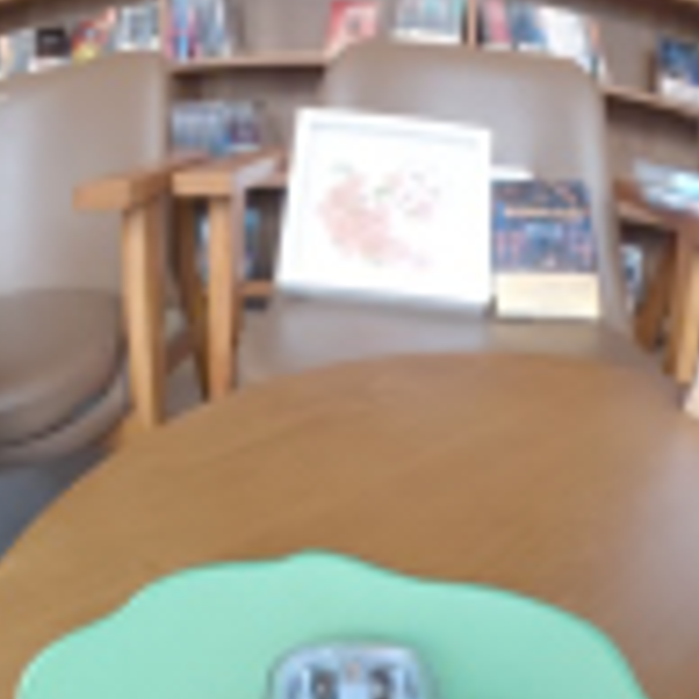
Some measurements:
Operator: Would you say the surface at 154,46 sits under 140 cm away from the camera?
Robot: nope
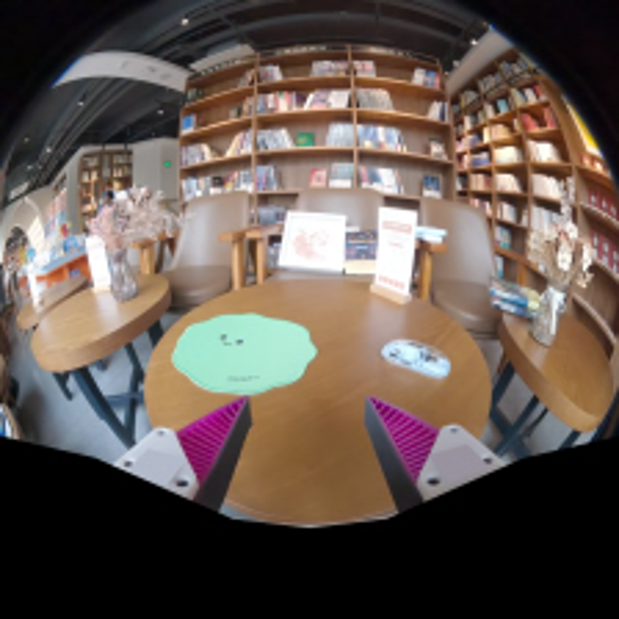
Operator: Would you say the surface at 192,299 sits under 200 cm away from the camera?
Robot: yep
